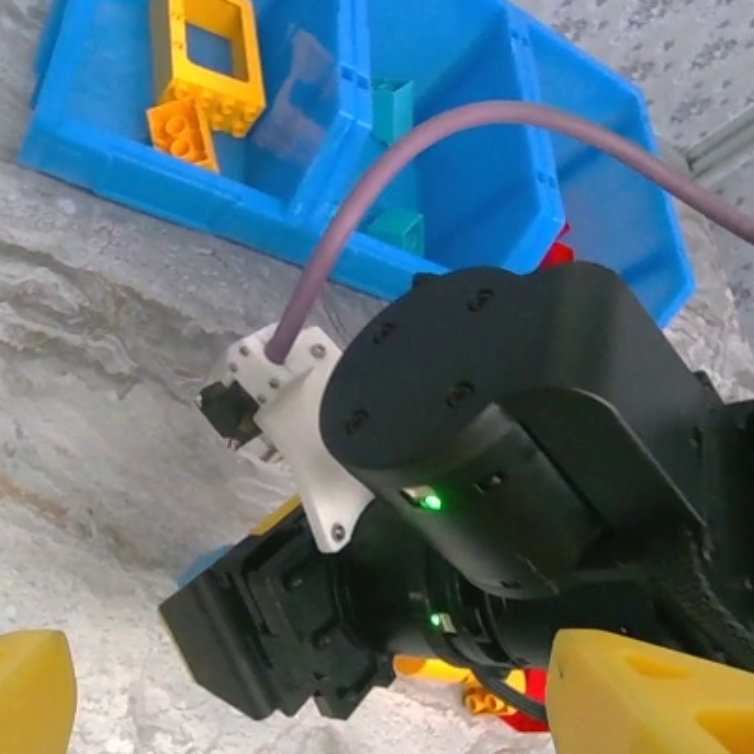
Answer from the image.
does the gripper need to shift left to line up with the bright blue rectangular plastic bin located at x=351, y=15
no

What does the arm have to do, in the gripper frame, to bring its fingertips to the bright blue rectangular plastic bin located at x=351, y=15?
right 2.4 cm / up 8.8 cm / forward 41.5 cm

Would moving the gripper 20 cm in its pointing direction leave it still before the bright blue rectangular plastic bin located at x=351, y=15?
yes

